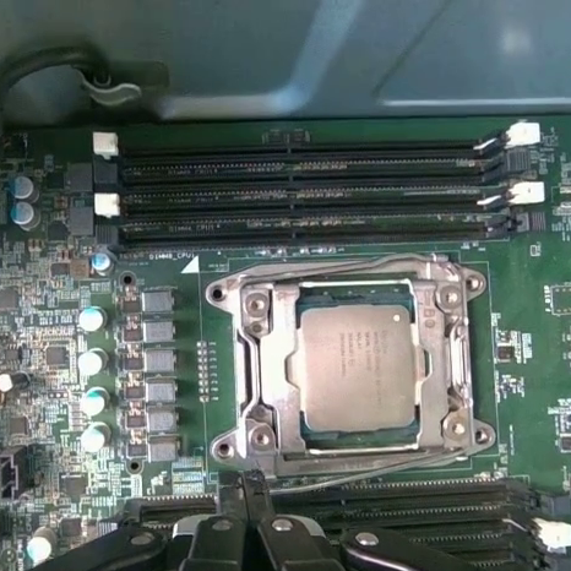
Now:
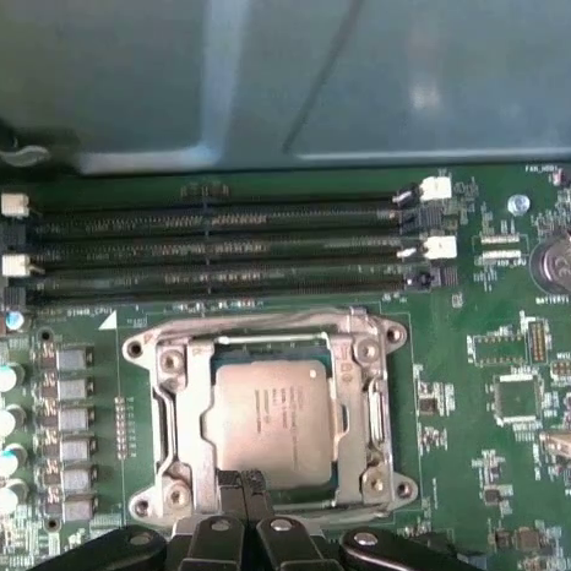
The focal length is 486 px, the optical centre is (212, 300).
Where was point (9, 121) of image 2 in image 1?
[110, 54]
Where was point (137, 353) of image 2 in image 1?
[219, 297]
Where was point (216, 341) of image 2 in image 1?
[300, 285]
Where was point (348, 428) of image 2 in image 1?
[430, 373]
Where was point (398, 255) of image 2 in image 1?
[479, 203]
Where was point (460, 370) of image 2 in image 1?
[537, 319]
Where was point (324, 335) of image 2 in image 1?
[407, 281]
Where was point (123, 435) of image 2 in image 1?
[205, 379]
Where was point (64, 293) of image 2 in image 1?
[147, 236]
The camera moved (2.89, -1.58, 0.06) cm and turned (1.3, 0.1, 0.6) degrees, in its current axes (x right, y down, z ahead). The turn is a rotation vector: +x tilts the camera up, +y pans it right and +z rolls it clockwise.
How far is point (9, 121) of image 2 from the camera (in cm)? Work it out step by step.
Same point in image 1: (110, 54)
Lens distortion: small
Corrected for the turn = (110, 54) rotated by (-1.3, -0.1, -0.6) degrees = (108, 69)
Shift in x = 108 - 9 = 99 px
Pixels from centre = 108 - 212 = -104 px
Depth = (focal length · move right - pixels from centre · move ahead) / shift = (486 · 2.89 - (-104) · 0.06) / 99 = (1404.54 - (-6.24)) / 99 = 1410.78 / 99 = 14.3 cm
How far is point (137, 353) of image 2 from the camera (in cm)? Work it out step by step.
Same point in image 1: (219, 297)
Lens distortion: small
Corrected for the turn = (219, 297) rotated by (-1.3, -0.1, -0.6) degrees = (218, 308)
Shift in x = 218 - 137 = 81 px
Pixels from centre = 218 - 212 = 6 px
Depth = (focal length · move right - pixels from centre · move ahead) / shift = (486 · 2.89 - 6 · 0.06) / 81 = (1404.54 - 0.36) / 81 = 1404.18 / 81 = 17.3 cm
